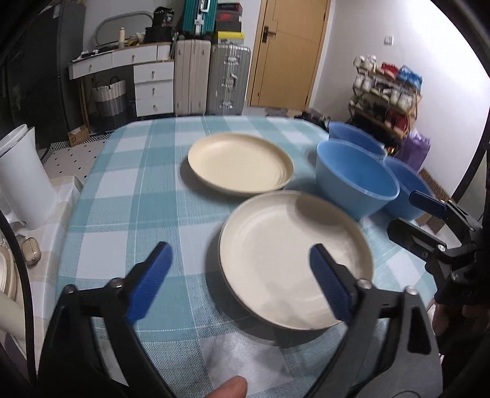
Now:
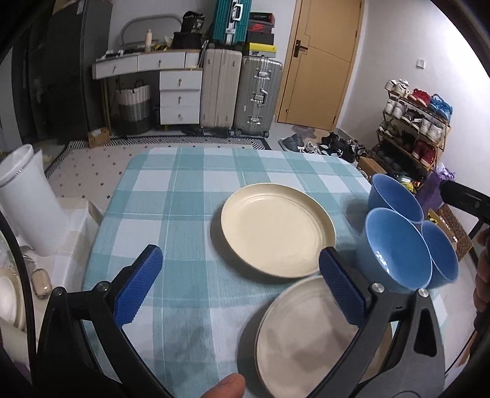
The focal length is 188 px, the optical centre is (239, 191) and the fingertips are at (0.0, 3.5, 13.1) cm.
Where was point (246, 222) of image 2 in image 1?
[211, 159]
